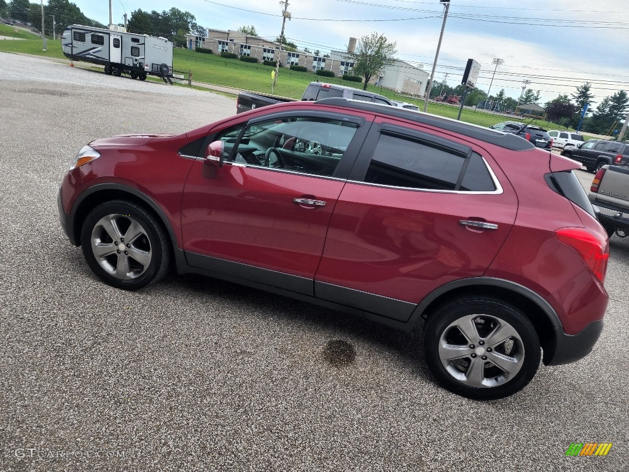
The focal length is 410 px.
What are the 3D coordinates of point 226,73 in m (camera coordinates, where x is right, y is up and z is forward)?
(-11.53, 21.41, 53.50)

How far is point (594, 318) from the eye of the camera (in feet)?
8.61

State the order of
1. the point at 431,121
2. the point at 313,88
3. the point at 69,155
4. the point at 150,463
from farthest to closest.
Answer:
the point at 313,88
the point at 69,155
the point at 431,121
the point at 150,463

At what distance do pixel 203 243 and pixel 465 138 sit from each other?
2.13 metres

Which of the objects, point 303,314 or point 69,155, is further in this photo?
point 69,155

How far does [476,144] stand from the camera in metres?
2.81

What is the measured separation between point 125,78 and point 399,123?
3231 cm

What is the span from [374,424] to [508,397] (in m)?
1.16

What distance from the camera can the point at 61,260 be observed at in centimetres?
390

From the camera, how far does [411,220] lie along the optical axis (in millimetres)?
2725

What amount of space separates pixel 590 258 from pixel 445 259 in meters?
0.86

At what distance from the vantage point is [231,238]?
10.4 feet

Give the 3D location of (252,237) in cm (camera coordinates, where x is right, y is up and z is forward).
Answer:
(-48, -1, 312)

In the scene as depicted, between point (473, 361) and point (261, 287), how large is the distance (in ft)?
5.40

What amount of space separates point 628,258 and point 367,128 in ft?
21.5

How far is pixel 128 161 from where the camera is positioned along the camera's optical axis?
334 cm

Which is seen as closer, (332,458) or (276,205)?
(332,458)

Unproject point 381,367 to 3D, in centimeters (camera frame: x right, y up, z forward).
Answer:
(51, -100, 309)

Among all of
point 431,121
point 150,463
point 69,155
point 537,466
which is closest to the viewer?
point 150,463

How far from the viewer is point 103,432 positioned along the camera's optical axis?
7.11 ft

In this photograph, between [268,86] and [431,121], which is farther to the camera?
[268,86]

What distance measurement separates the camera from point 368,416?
258 centimetres

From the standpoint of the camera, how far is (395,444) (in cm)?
242
